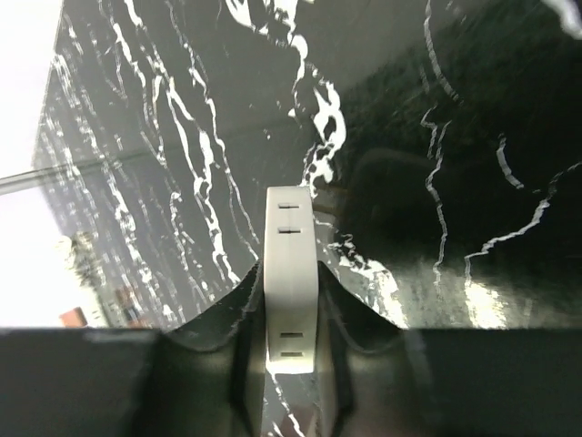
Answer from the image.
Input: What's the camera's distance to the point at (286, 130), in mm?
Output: 172 mm
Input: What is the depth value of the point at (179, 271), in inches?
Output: 13.5 in
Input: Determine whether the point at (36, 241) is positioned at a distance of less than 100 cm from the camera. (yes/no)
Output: yes
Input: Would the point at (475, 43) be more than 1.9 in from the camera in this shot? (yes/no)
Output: yes
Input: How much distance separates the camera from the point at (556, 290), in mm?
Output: 110 mm
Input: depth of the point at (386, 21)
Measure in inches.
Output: 4.7 in
